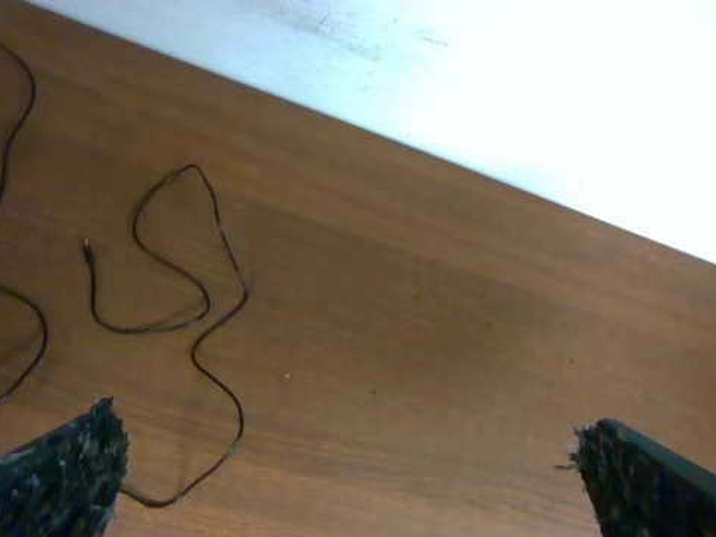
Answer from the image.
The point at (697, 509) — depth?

Approx. 68 mm.

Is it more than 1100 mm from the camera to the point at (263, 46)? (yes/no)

No.

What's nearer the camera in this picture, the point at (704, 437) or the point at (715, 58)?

The point at (715, 58).

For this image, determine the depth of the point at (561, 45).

Approx. 471 mm.

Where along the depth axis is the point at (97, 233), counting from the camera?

Approx. 512 mm.

